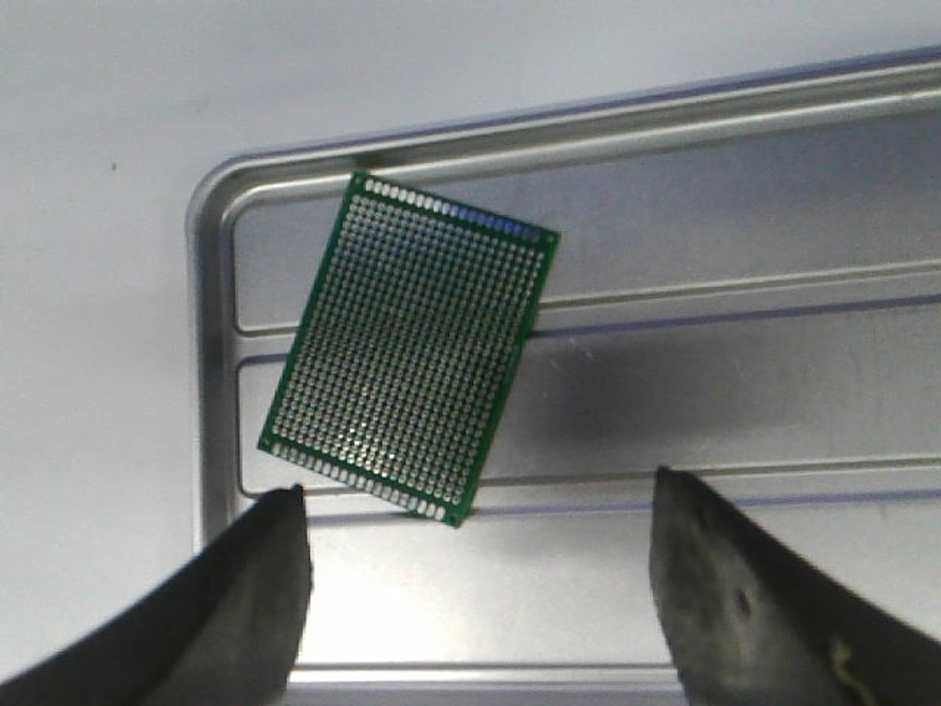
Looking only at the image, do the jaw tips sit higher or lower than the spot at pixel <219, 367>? lower
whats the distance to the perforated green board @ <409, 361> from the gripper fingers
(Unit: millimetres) 76
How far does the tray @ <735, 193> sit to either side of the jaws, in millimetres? 62 to the right
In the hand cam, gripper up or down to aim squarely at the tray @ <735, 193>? up
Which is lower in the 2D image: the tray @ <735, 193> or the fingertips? the fingertips
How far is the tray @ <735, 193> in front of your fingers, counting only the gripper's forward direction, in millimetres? 74
